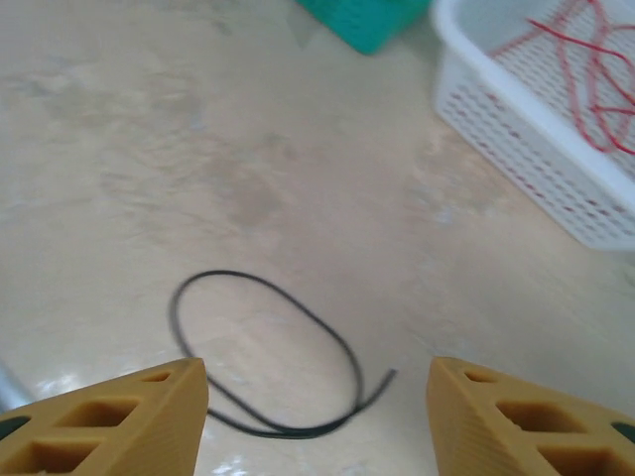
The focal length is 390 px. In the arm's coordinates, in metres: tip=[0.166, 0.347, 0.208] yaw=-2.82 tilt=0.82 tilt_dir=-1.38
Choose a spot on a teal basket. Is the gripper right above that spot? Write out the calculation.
Teal basket: at (364, 24)
Where the gripper would land: (280, 375)
Error right in the picture ≈ 0.058 m
Error up in the picture ≈ 0.274 m
Picture right, in the arm's axes = (cos(yaw), sin(yaw)) = (cos(-2.82), sin(-2.82)) = (-0.949, -0.316)
Picture up, in the arm's axes = (-sin(yaw), cos(yaw)) = (0.316, -0.949)
Move = error right × picture right + error up × picture up = 0.058 × (-0.949, -0.316) + 0.274 × (0.316, -0.949) = (0.032, -0.278) m
New position = tip + move = (0.166, 0.347) + (0.032, -0.278) = (0.198, 0.069) m
Length of the move = √(0.032² + (-0.278)²) = 0.280 m
Lined up (within 0.02 m)? 0.280 ≥ 0.02, so no
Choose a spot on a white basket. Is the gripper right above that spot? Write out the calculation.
White basket: at (585, 188)
Where the gripper would land: (280, 375)
Error right in the picture ≈ 0.206 m
Error up in the picture ≈ 0.124 m
Picture right, in the arm's axes = (cos(yaw), sin(yaw)) = (cos(-2.82), sin(-2.82)) = (-0.949, -0.316)
Picture up, in the arm's axes = (-sin(yaw), cos(yaw)) = (0.316, -0.949)
Move = error right × picture right + error up × picture up = 0.206 × (-0.949, -0.316) + 0.124 × (0.316, -0.949) = (-0.156, -0.183) m
New position = tip + move = (0.166, 0.347) + (-0.156, -0.183) = (0.010, 0.164) m
Length of the move = √((-0.156)² + (-0.183)²) = 0.240 m
Lined up (within 0.02 m)? 0.240 ≥ 0.02, so no
